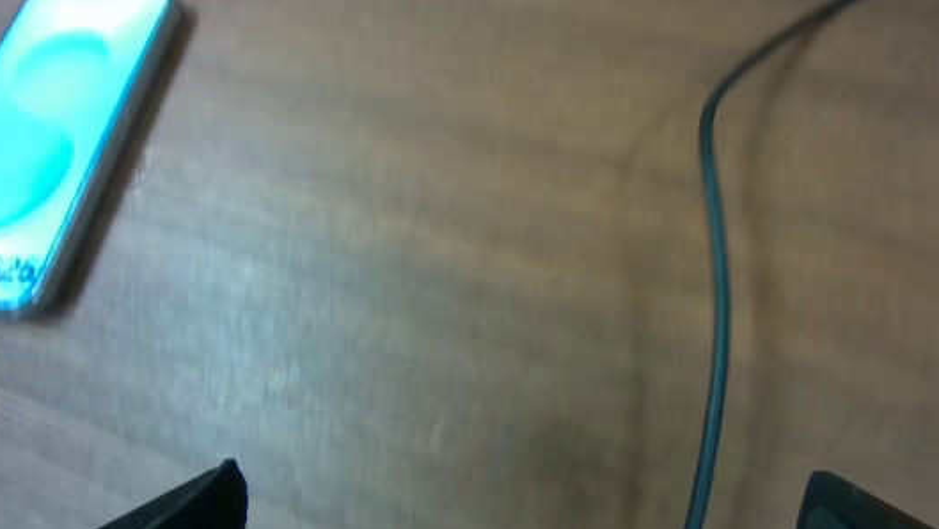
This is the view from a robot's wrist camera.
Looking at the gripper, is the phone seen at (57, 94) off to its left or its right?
Left
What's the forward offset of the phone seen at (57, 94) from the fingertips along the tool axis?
15.4 cm
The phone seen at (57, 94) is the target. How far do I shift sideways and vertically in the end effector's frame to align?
17.8 cm to the left, then 4.8 cm up
